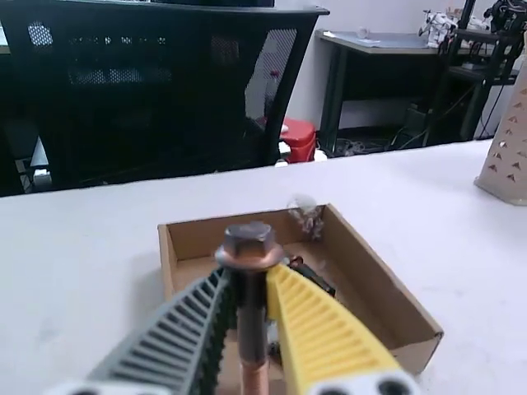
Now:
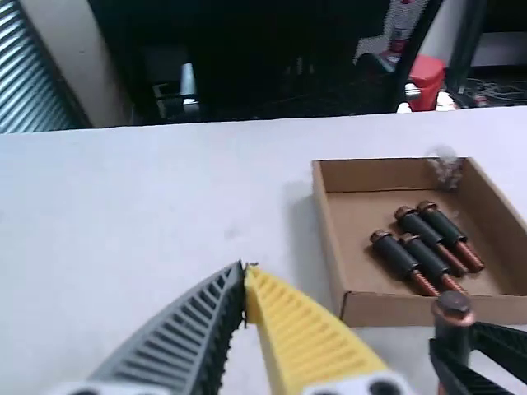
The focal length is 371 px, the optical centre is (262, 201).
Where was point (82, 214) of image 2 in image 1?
out of view
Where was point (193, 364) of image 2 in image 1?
on the gripper
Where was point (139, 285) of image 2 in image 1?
out of view
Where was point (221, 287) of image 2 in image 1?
on the gripper
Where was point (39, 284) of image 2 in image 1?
out of view
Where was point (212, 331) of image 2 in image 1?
on the gripper
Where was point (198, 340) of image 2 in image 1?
on the gripper
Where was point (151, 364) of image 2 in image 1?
on the gripper
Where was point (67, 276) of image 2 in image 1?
out of view
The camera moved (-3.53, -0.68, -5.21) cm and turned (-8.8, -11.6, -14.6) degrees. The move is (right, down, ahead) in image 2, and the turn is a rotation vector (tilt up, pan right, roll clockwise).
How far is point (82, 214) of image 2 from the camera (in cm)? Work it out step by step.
Same point in image 1: out of view, so can't triangulate
Depth ≈ 39.2 cm
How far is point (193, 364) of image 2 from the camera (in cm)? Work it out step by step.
Same point in image 1: it moves with the camera, so can't triangulate
Depth ≈ 8.5 cm
